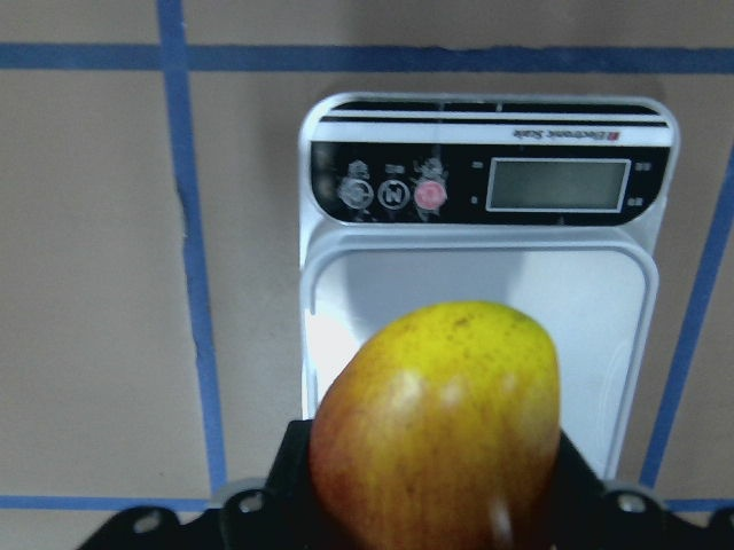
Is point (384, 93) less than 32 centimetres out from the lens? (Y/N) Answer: Y
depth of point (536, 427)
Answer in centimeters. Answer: about 11.8 centimetres
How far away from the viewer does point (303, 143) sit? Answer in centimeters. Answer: about 21.4 centimetres
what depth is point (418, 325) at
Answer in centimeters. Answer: about 12.6 centimetres
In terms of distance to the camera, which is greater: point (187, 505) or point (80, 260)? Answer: point (187, 505)
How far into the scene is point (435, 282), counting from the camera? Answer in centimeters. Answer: about 22.4 centimetres
